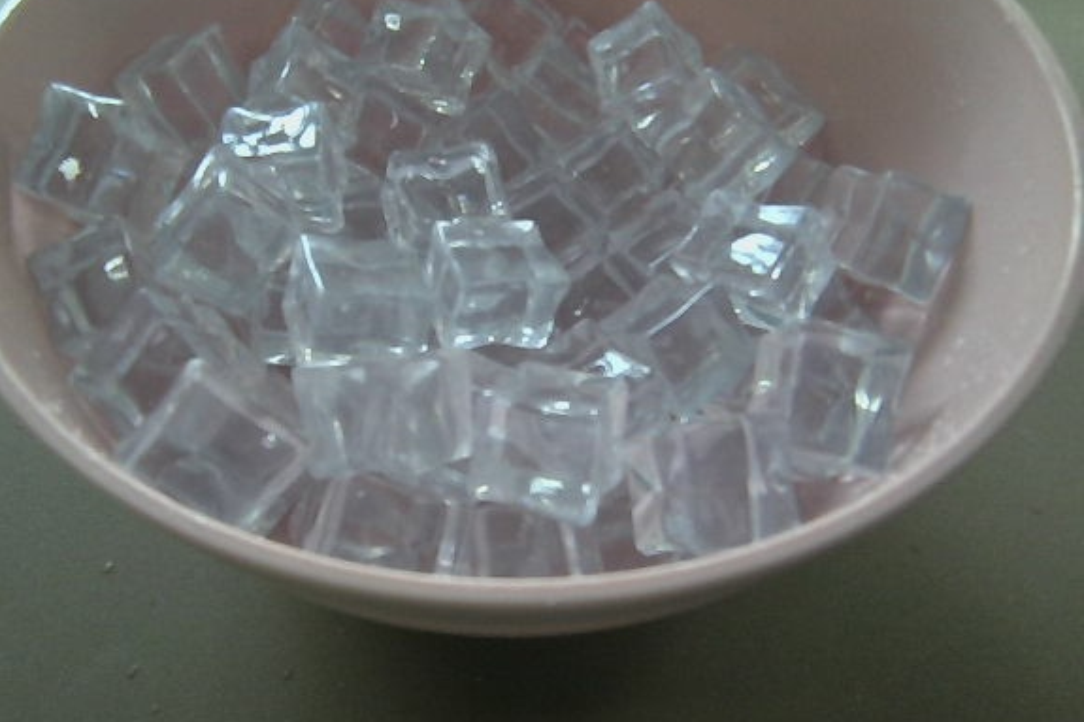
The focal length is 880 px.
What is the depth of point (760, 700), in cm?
19.3
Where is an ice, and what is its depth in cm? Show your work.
Location: (500, 287)
Endpoints: (428, 282), (568, 282)
Size in pixels = 568 - 428 = 140 px
Real size ≈ 3.0 cm
Depth = focal length * real size / size in pixels = 880 * 3.0 / 140 = 18.9 cm
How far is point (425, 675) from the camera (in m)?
0.197
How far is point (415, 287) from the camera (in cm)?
17.2
